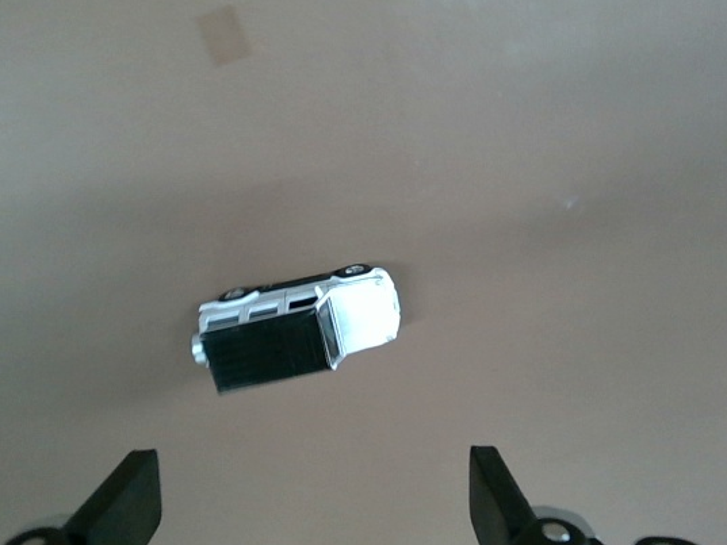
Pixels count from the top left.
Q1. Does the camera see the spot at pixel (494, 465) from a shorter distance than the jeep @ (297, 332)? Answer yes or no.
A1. Yes

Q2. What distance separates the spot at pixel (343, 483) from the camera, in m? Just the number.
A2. 0.41

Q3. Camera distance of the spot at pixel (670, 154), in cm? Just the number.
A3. 35

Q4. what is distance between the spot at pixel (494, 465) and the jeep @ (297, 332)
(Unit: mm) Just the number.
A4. 193

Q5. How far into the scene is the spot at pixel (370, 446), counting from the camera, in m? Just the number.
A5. 0.40

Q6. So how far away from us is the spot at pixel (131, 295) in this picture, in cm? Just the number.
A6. 34

